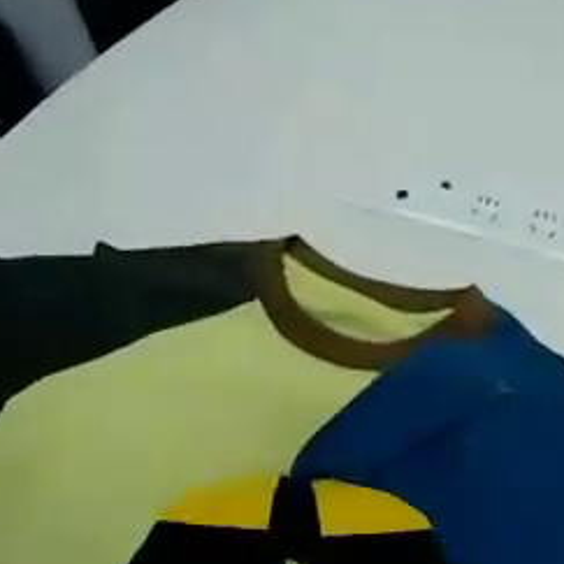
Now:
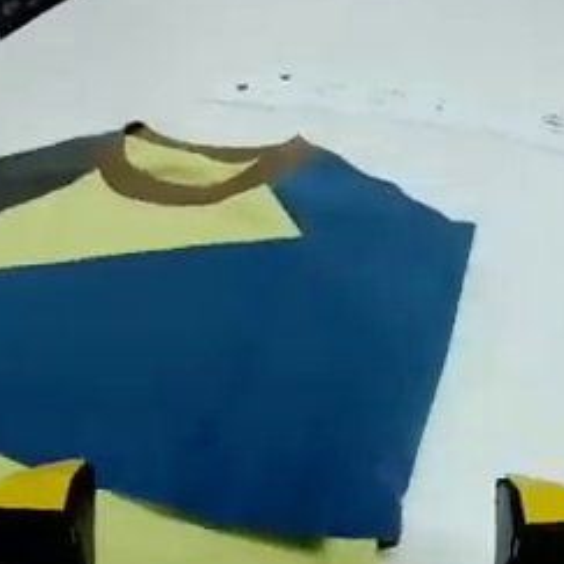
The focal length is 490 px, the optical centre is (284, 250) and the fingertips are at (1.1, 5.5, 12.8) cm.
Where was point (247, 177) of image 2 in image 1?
[426, 338]
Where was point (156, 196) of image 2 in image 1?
[329, 352]
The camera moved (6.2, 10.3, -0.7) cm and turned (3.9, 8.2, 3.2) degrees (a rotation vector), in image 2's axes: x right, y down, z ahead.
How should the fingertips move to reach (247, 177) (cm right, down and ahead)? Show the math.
Match in image 1: (426, 338)
Lens distortion: small
Corrected for the turn = (426, 338) rotated by (-3.9, -8.2, -3.2) degrees = (359, 364)
Parallax in y = 364 - 177 = 187 px
Pixels from centre = 364 - 250 = 114 px
Depth = (focal length * move down - pixels from centre * move ahead) / parallax = (490 * 10.3 - 114 * (-0.7)) / 187 = (5047 - (-79.8)) / 187 = 5126.8 / 187 = 27.4 cm
Right of the camera = (x - centre x) * depth / focal length = (247 - 284) * 27.4 / 490 = -2.1 cm
Down from the camera = (y - centre y) * depth / focal length = (177 - 250) * 27.4 / 490 = -4.1 cm
From the fingertips = (right, down, depth) - fingertips = (-2.1, -4.1, 27.4) - (1.1, 5.5, 12.8) = (-3.2, -9.6, 14.6) cm
Is that point where the fingertips would close? no
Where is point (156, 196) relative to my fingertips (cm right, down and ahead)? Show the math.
Match in image 1: (329, 352)
Lens distortion: small
Corrected for the turn = (329, 352) rotated by (-3.9, -8.2, -3.2) degrees = (266, 386)
Parallax in y = 386 - 196 = 190 px
Pixels from centre = 386 - 250 = 136 px
Depth = (focal length * move down - pixels from centre * move ahead) / parallax = (490 * 10.3 - 136 * (-0.7)) / 190 = (5047 - (-95.2)) / 190 = 5142.2 / 190 = 27.1 cm
Right of the camera ~ -7.3 cm
Down from the camera ~ -3.1 cm
From the fingertips = (right, down, depth) - fingertips = (-7.3, -3.1, 27.1) - (1.1, 5.5, 12.8) = (-8.4, -8.6, 14.3) cm
Is that point where the fingertips would close? no
